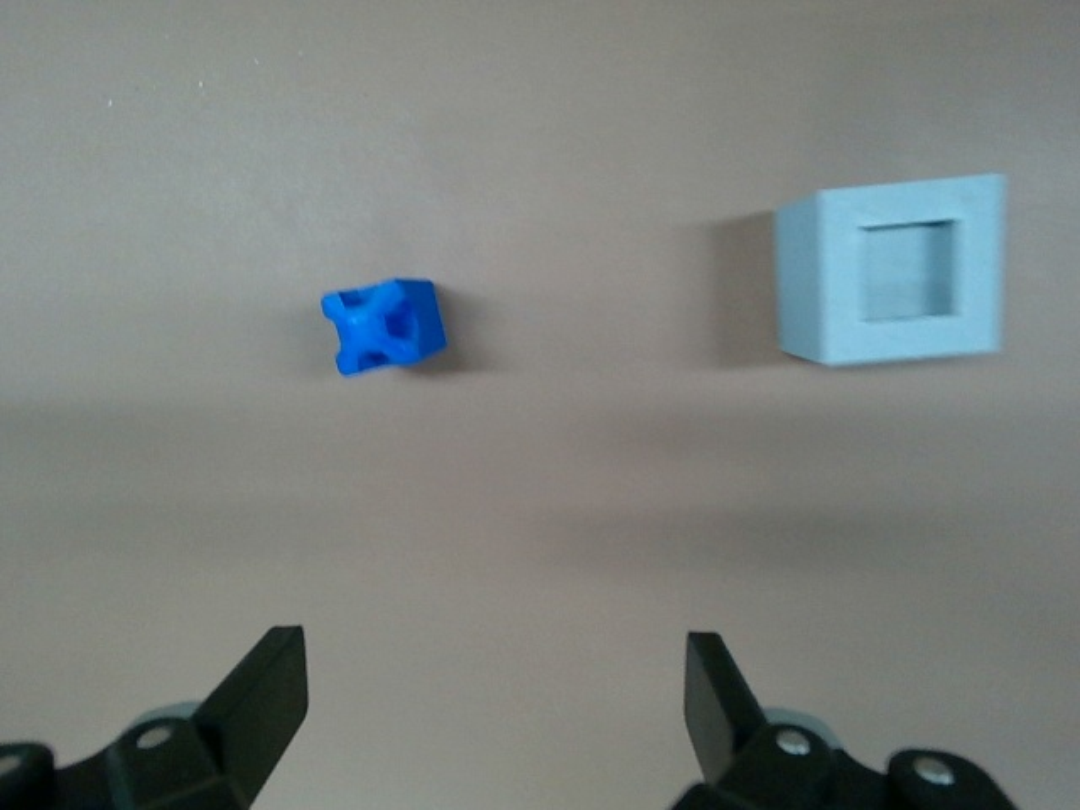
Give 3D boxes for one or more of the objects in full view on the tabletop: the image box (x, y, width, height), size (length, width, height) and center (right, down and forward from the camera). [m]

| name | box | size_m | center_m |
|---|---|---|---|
| light blue box | [775, 174, 231, 192] | [0.097, 0.091, 0.077] | [0.192, -0.075, 0.370] |
| blue cube | [322, 278, 125, 98] | [0.049, 0.045, 0.087] | [-0.085, -0.048, 0.383] |

